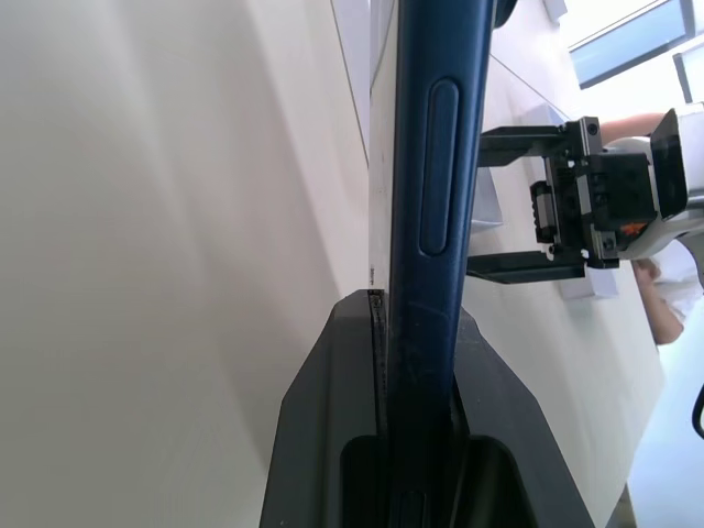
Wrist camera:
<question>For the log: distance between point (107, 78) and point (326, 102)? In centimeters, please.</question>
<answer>Around 9.2 centimeters</answer>
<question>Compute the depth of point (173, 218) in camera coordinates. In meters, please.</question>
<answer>Around 0.125 meters</answer>
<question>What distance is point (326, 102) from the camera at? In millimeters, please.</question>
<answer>Around 189 millimeters</answer>
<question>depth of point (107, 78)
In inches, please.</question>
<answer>Around 4.7 inches</answer>
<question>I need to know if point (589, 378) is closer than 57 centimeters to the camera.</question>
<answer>Yes</answer>
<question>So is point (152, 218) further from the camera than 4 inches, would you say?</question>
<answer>Yes</answer>
